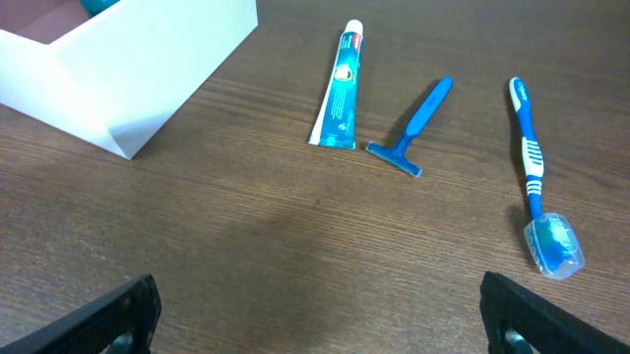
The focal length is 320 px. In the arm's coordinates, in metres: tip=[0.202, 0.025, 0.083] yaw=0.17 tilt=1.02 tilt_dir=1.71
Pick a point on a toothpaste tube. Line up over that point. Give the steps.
Toothpaste tube: pixel (333, 131)
Going straight down, the gripper lands at: (302, 336)
Offset right in the picture ≈ 0.020 m
Offset up in the picture ≈ 0.140 m
Picture right, in the arm's axes = (cos(yaw), sin(yaw)) = (cos(0.17), sin(0.17)) = (0.986, 0.169)
Picture up, in the arm's axes = (-sin(yaw), cos(yaw)) = (-0.169, 0.986)
Move = offset right * picture right + offset up * picture up = 0.020 * (0.986, 0.169) + 0.140 * (-0.169, 0.986) = (-0.004, 0.141) m
Goal = tip + move = (0.202, 0.025) + (-0.004, 0.141) = (0.198, 0.166) m
Distance to move = sqrt((-0.004)^2 + 0.141^2) = 0.141 m
Already lined up (within 0.02 m)? 0.141 >= 0.02, so no
